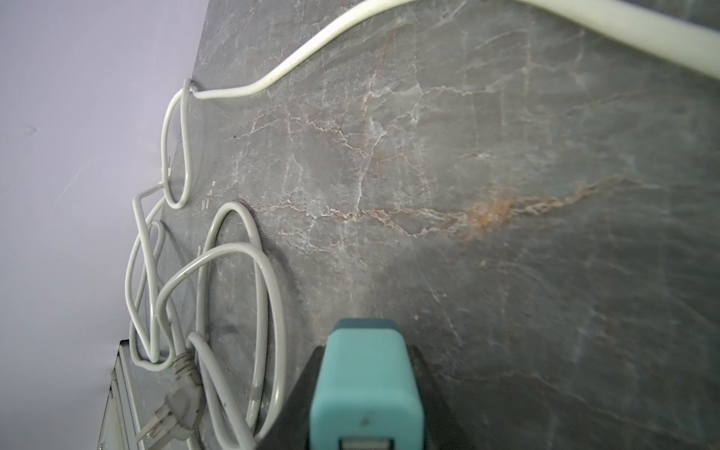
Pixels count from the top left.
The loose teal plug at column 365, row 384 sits 4 cm from the gripper's fingertips.
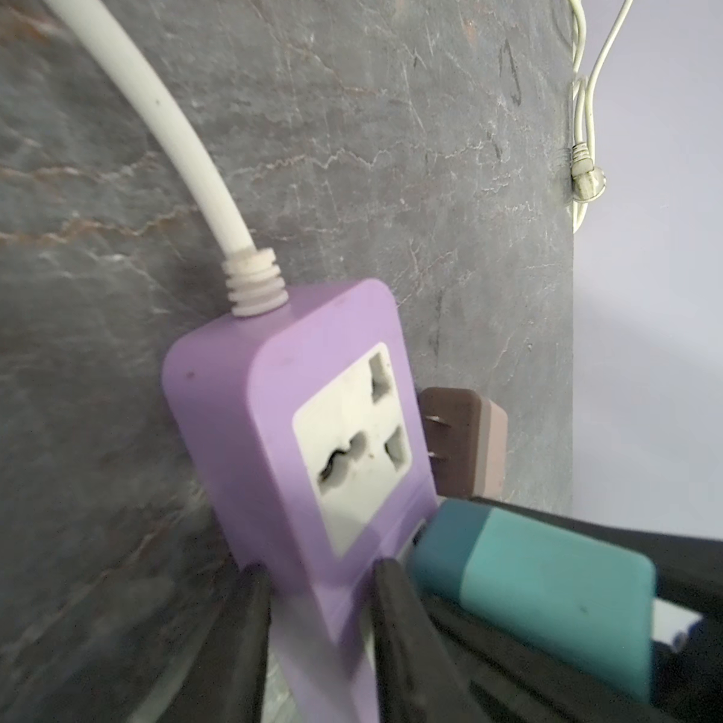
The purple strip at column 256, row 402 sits 5 cm from the gripper's fingertips.
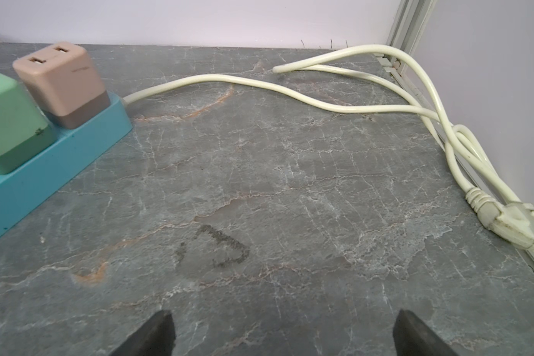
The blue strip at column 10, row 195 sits 20 cm from the gripper's fingertips.
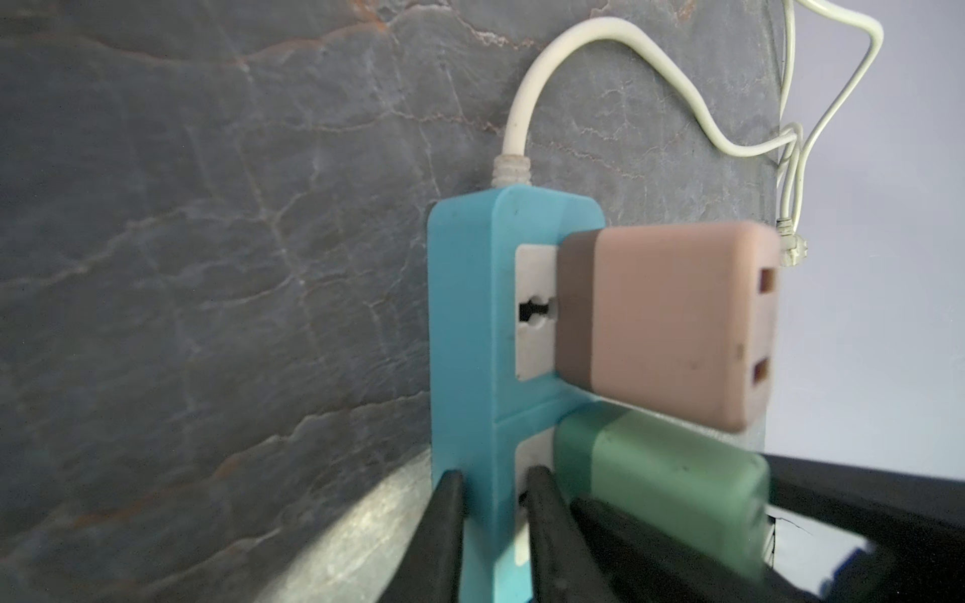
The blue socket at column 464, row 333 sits 4 cm from the gripper's fingertips.
